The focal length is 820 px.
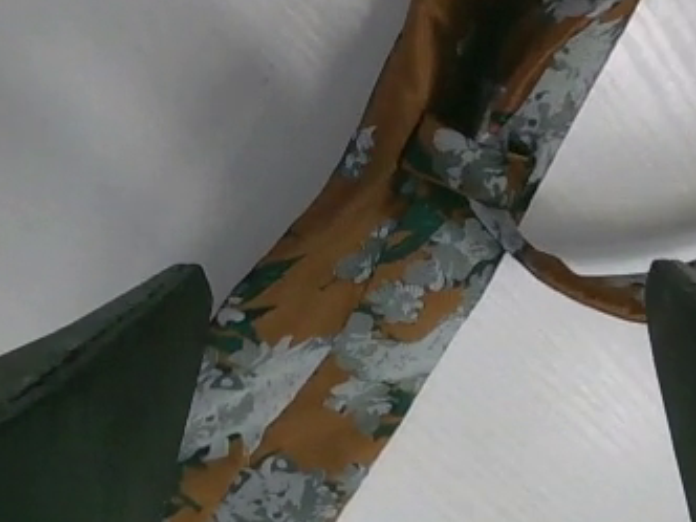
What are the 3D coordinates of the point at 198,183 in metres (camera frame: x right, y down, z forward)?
(-0.035, -0.019, 0.199)

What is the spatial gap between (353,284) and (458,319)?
3.3 centimetres

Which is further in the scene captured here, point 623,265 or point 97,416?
point 623,265

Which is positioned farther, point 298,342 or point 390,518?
point 390,518

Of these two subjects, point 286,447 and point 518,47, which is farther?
point 286,447

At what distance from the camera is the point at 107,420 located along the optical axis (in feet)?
0.361

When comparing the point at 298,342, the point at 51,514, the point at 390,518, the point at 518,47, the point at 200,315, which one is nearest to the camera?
the point at 51,514

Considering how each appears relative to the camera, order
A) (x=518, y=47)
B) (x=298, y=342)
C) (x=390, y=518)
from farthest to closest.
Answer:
(x=390, y=518) → (x=298, y=342) → (x=518, y=47)

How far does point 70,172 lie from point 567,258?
0.420 feet

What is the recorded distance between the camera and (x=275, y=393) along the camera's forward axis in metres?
0.218

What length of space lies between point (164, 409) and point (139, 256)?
0.080m

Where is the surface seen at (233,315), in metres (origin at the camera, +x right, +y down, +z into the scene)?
(-0.027, 0.013, 0.201)

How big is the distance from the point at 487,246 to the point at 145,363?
109 millimetres

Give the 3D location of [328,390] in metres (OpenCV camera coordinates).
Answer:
(-0.005, 0.034, 0.224)

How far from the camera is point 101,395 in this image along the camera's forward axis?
107 mm

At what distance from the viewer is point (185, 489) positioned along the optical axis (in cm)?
23.0

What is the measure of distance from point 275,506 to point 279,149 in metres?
0.105

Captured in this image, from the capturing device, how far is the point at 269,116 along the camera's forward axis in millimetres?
195

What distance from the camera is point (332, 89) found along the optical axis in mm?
194

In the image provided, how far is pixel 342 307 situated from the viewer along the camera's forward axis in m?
0.208

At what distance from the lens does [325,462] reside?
236mm

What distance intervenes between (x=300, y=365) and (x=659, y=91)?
11.7 centimetres

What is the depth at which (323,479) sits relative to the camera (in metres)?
0.238
